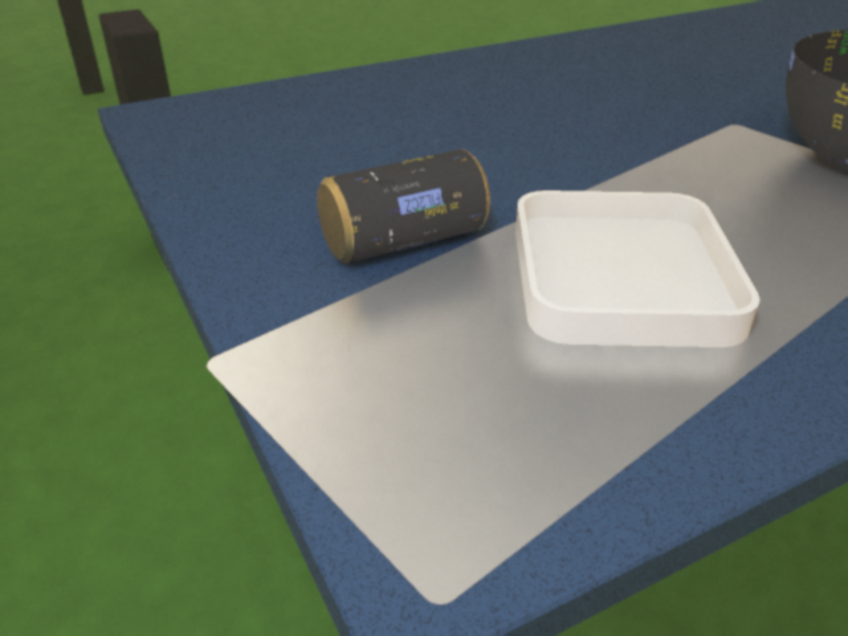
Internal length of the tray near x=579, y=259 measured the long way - 16.1 cm
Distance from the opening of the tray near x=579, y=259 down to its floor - 2.2 cm
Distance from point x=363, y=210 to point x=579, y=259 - 17.1 cm
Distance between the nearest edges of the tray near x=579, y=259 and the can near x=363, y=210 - 2.4 cm
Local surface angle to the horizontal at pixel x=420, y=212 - 74 deg
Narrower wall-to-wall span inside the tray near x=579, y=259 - 14.3 cm
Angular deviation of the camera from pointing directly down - 54 deg
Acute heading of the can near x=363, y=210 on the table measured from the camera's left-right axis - 27 deg
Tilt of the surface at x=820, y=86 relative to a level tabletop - 89 deg
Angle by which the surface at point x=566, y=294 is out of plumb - 90 deg
